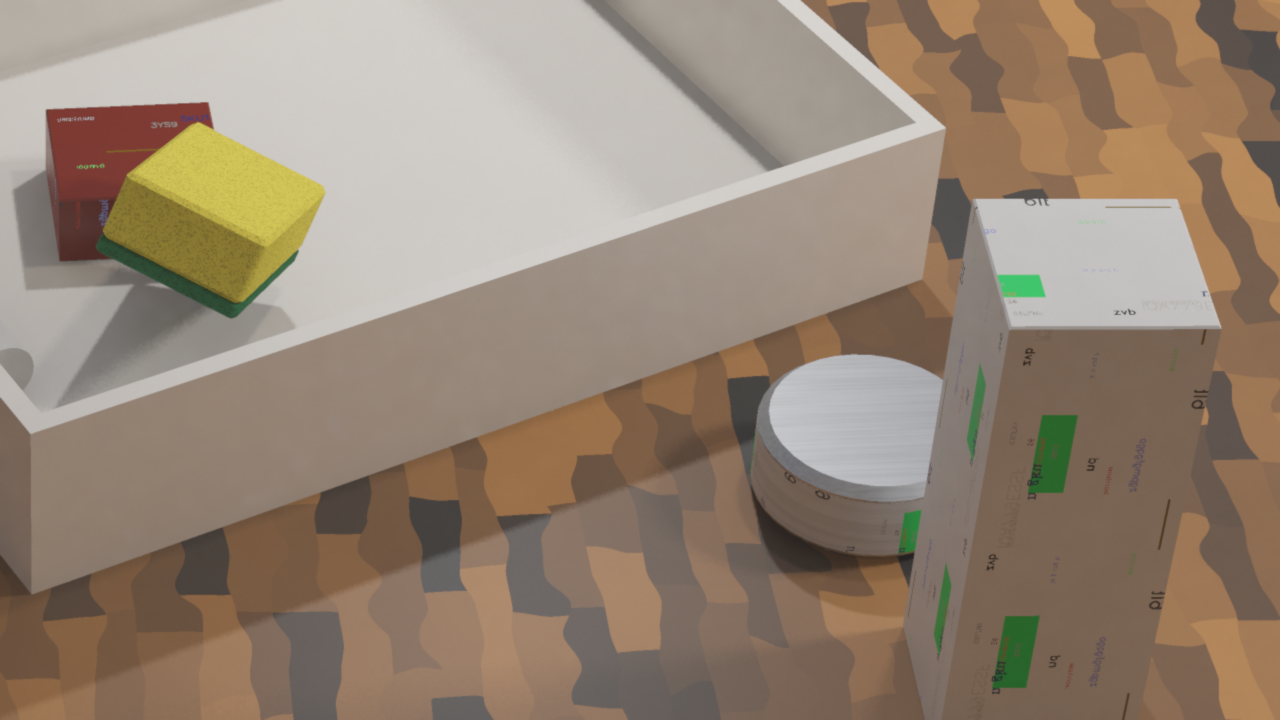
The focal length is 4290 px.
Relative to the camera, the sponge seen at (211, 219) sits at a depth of 1.58 metres.
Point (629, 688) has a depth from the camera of 1.53 metres.
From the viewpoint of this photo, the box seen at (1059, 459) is 1.43 metres away.
